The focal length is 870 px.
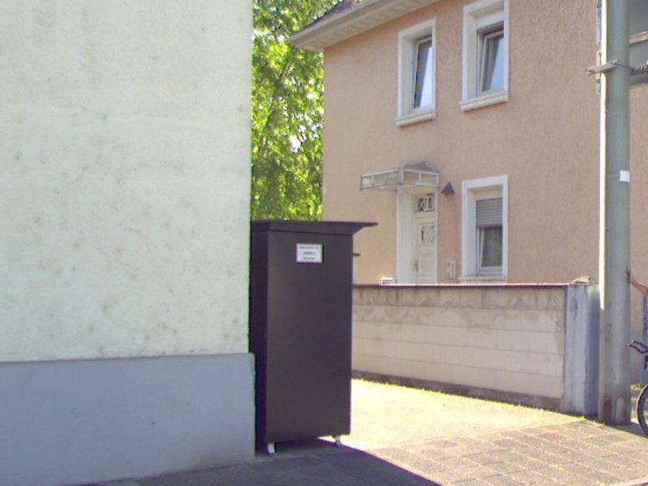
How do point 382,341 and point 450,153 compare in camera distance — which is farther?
point 450,153

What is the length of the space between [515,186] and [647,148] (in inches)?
119

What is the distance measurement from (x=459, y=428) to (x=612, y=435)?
1.55m

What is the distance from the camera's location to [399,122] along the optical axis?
1873 centimetres

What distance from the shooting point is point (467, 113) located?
55.1 ft

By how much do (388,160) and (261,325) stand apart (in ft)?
38.7

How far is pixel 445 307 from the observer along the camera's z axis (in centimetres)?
1174

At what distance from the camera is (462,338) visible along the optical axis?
1140 cm

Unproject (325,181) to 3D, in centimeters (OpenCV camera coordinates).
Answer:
(10, -141, 2132)

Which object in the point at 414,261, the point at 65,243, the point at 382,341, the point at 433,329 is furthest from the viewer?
the point at 414,261

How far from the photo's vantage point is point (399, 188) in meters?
18.7

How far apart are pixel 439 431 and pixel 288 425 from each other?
1695 mm

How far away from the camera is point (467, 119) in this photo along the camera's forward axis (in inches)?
660

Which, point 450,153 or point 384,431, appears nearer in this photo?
point 384,431

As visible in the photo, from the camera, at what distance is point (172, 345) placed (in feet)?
23.2

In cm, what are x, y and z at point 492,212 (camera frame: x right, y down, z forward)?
(322, -57, 1636)

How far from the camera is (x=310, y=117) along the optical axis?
101 feet

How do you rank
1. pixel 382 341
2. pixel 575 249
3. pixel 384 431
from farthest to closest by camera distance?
pixel 575 249 → pixel 382 341 → pixel 384 431

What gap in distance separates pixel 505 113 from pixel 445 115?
5.89ft

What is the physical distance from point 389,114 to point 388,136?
452mm

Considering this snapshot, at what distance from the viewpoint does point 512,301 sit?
34.8 ft

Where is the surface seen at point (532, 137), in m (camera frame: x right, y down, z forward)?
(3.71, -1.82, 15.17)

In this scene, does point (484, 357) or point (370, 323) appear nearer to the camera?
point (484, 357)
